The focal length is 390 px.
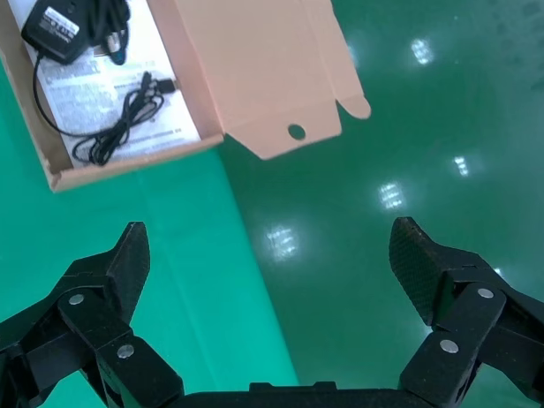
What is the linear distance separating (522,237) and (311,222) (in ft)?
1.452

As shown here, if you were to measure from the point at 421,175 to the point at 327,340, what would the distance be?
0.989ft

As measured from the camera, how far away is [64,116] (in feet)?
1.196

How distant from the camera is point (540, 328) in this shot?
0.096 meters

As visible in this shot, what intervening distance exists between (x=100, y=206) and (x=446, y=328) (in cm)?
36.4

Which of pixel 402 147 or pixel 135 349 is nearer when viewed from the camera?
pixel 135 349

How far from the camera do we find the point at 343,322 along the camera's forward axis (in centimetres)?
53.2

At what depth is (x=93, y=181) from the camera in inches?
14.94

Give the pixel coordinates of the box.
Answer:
(62,175)

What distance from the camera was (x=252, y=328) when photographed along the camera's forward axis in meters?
0.455

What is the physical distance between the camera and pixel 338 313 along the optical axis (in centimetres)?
52.9

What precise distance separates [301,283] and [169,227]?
0.623 ft

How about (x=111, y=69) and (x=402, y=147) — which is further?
(x=402, y=147)

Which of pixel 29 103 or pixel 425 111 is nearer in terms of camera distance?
pixel 29 103

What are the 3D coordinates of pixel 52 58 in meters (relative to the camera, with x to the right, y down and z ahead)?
(-0.213, -0.141, 0.358)

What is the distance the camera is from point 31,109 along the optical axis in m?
0.350

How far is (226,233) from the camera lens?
0.459 metres

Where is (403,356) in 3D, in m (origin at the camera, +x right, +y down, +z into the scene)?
(0.196, 0.229, 0.588)
